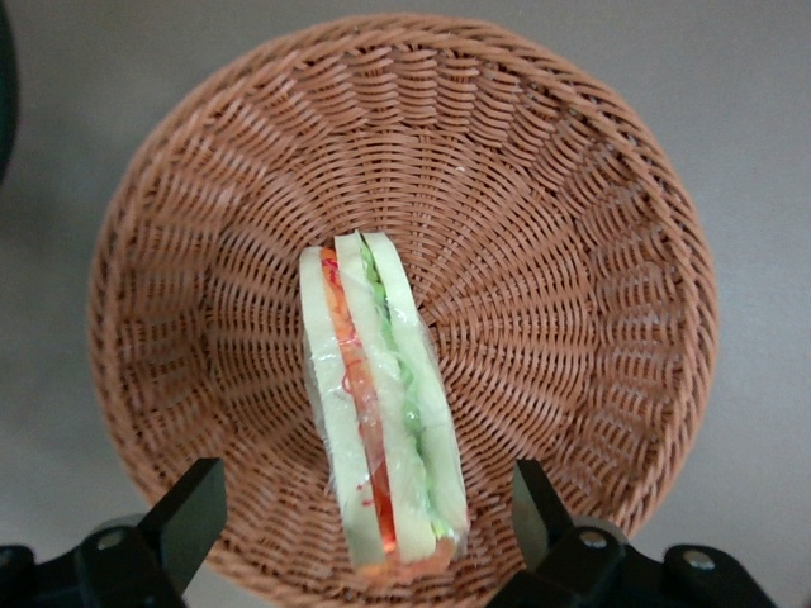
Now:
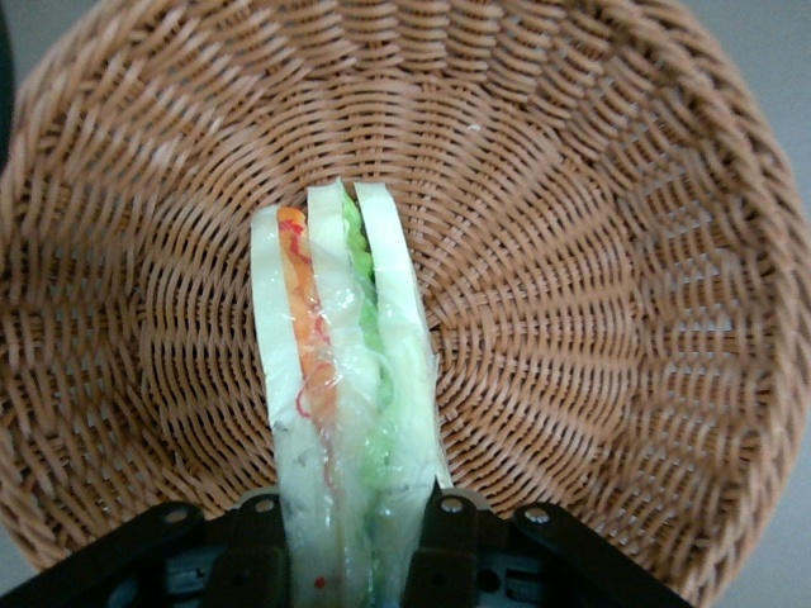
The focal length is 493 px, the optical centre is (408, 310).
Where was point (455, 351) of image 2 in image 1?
[448, 342]
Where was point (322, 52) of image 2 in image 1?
[341, 116]
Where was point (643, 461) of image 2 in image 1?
[597, 425]
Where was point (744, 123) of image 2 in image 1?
[658, 171]
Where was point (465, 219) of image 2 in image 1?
[454, 241]
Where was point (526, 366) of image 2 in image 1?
[503, 353]
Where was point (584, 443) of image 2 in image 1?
[552, 412]
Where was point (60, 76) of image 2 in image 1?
[158, 154]
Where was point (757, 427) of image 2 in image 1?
[673, 397]
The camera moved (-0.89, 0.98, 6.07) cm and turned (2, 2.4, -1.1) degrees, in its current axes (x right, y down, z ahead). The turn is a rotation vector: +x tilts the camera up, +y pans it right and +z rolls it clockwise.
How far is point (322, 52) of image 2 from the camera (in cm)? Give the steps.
In image 1: (341, 116)
Lens distortion: small
Corrected for the turn = (341, 116) rotated by (-2, -2.4, 1.1) degrees = (324, 133)
Parallax in y = 133 - 52 = 81 px
Pixels from centre = 133 - 310 = -177 px
Depth = (focal length * move down - pixels from centre * move ahead) / parallax = (493 * 0.98 - (-177) * 6.07) / 81 = (483.14 - (-1074.39)) / 81 = 1557.53 / 81 = 19.2 cm
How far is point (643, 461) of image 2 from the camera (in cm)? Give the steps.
In image 1: (597, 425)
Lens distortion: small
Corrected for the turn = (597, 425) rotated by (-2, -2.4, 1.1) degrees = (573, 445)
Parallax in x = 573 - 643 = -70 px
Pixels from centre = 573 - 408 = 165 px
Depth = (focal length * move right - pixels from centre * move ahead) / parallax = (493 * (-0.89) - 165 * 6.07) / (-70) = (-438.77 - 1001.55) / (-70) = -1440.32 / (-70) = 20.6 cm
